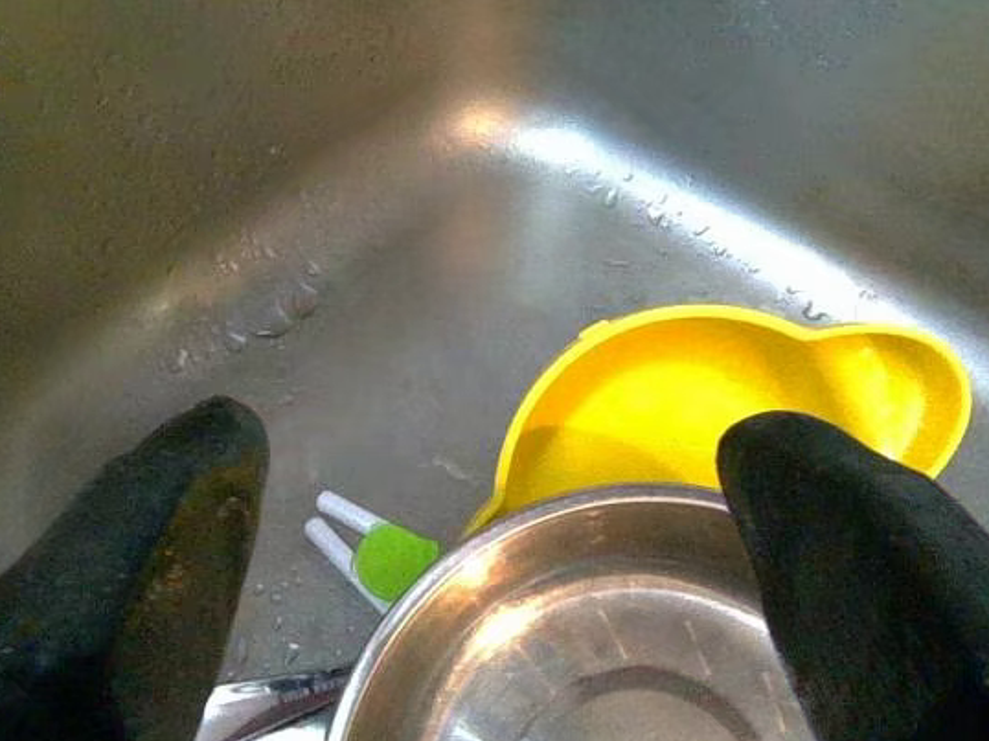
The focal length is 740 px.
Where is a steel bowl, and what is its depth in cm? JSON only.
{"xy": [594, 705], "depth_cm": 19.3}
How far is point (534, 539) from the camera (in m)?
0.192
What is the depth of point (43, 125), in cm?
20.1
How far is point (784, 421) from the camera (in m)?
0.094
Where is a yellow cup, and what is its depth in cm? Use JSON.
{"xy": [723, 399], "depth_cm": 22.1}
